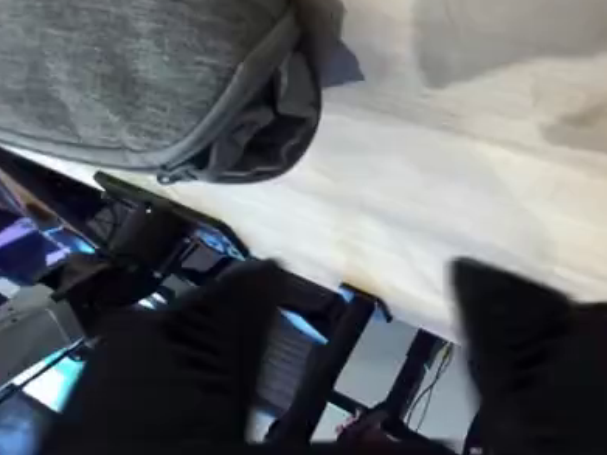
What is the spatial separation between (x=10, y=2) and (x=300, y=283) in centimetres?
39.6

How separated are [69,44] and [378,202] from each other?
7.33 inches

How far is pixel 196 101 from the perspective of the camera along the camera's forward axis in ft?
0.685

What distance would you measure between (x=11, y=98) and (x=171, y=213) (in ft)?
1.185

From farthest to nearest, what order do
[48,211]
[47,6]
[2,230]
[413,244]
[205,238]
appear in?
[2,230] → [48,211] → [205,238] → [413,244] → [47,6]

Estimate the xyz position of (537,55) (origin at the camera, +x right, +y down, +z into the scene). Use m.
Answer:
(0.078, -0.058, 0.183)

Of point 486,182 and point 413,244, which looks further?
point 413,244

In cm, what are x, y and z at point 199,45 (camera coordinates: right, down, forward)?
(-3.6, -6.4, 20.6)

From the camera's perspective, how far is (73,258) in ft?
2.020

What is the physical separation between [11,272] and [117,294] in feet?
6.399

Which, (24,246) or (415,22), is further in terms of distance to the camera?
(24,246)

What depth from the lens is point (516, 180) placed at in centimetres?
25.0

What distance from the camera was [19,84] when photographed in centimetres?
25.9

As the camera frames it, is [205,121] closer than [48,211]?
Yes

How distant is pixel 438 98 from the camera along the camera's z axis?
23.1 centimetres

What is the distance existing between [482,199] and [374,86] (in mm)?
81

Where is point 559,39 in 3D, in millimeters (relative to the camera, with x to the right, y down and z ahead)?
(81, -60, 173)

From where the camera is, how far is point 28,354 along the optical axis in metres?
0.546

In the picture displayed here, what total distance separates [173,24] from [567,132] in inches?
5.93

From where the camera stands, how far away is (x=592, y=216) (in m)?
0.241

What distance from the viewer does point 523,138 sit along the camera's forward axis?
0.732 ft

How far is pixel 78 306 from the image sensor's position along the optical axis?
1.881 ft

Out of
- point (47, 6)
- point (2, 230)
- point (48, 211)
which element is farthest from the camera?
point (2, 230)
